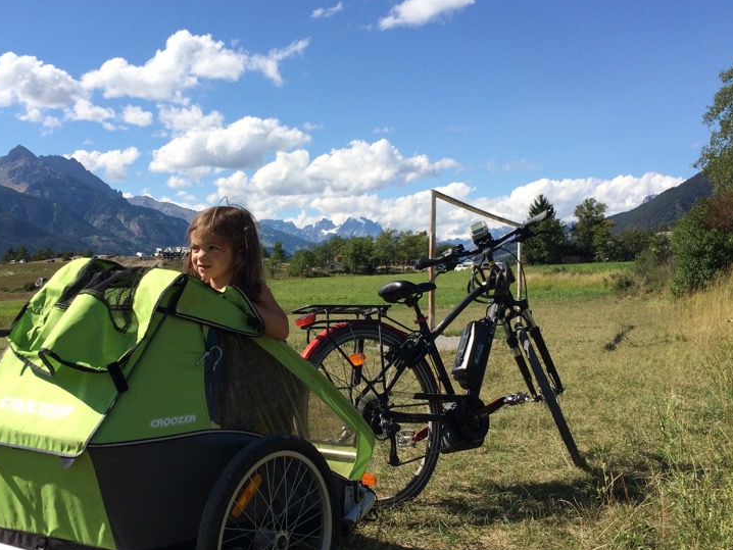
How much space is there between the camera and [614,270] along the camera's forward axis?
1612 inches

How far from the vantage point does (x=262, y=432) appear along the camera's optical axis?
2652 millimetres

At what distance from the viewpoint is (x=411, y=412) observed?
159 inches

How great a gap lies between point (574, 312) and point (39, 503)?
1924 centimetres

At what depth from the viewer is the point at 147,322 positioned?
2205 mm

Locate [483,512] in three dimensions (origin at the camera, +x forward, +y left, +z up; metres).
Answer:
(3.82, -0.69, -1.41)

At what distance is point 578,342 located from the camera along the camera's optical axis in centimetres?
1154

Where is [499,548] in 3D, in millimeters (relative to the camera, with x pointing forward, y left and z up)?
(3274, -677, -1394)

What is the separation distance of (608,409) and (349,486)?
13.2ft

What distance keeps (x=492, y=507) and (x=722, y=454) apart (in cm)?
136

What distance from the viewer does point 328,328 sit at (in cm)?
397

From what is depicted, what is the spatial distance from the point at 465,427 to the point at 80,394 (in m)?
2.52

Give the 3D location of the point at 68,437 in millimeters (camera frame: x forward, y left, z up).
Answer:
(1996, 949, -518)

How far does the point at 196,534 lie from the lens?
2.29 meters

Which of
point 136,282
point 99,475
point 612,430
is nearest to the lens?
point 99,475

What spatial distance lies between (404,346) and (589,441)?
2207mm

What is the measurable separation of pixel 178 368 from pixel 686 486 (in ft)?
8.97

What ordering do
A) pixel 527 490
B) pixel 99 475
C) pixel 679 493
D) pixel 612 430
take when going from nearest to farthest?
pixel 99 475, pixel 679 493, pixel 527 490, pixel 612 430

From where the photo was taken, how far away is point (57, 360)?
6.78 feet

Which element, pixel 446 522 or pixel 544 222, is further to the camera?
pixel 544 222

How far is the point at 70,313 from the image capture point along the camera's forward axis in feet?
7.16

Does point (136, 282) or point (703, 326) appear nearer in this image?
point (136, 282)

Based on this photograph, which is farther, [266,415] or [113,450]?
[266,415]
